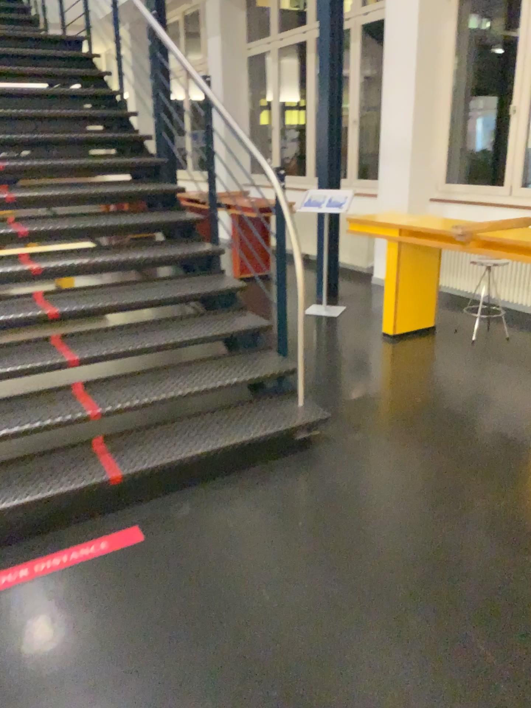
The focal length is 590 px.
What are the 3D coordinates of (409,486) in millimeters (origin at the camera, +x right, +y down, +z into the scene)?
(642, 623, 2623)

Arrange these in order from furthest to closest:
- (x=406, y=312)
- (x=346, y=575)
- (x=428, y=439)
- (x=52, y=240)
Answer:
(x=406, y=312)
(x=52, y=240)
(x=428, y=439)
(x=346, y=575)

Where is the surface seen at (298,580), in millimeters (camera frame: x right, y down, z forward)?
(120, 819, 2066)

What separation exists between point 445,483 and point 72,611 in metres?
1.61

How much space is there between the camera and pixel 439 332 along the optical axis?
4.73 m

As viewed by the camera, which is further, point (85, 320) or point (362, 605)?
point (85, 320)

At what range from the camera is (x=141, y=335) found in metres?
3.20

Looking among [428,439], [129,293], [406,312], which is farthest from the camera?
[406,312]

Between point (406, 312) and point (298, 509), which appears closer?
point (298, 509)

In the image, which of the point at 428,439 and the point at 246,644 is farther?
the point at 428,439

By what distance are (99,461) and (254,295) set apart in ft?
4.87

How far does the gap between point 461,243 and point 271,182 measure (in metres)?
1.55

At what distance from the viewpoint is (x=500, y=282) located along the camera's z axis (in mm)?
4750

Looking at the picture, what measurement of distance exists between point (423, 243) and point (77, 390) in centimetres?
261

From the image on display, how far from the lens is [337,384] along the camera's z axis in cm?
372

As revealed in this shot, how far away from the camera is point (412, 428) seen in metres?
3.17

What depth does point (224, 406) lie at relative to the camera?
126 inches

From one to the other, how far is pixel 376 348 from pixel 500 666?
2856 mm

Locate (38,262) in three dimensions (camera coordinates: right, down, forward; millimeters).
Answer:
(-1301, -481, 3414)

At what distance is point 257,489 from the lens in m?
2.63

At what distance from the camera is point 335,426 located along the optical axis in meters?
3.21

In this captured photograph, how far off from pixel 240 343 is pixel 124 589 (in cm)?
184

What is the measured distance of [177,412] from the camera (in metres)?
3.14
